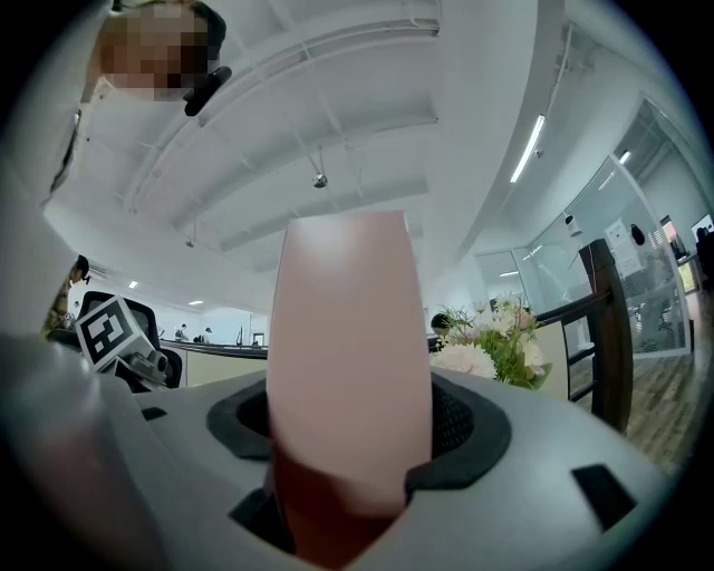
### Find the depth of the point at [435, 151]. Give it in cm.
205.9 cm

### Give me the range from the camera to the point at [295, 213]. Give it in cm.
332.7 cm

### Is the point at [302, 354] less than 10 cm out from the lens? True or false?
true

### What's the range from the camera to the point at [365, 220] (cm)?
9.7 cm

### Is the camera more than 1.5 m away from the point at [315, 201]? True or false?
true

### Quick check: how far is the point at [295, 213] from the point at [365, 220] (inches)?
148.1 in

